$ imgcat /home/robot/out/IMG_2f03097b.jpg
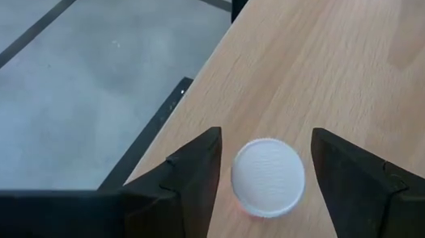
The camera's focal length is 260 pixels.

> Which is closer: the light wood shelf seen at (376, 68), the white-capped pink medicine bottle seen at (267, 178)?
The white-capped pink medicine bottle sits closer.
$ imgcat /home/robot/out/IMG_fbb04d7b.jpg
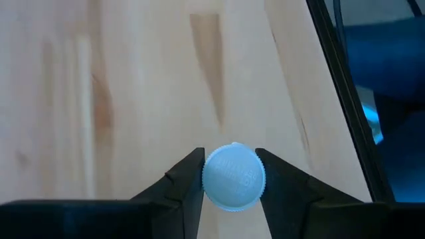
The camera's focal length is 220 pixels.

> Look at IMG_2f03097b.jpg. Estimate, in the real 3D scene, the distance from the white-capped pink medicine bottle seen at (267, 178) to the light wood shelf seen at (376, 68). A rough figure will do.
approx 5 inches
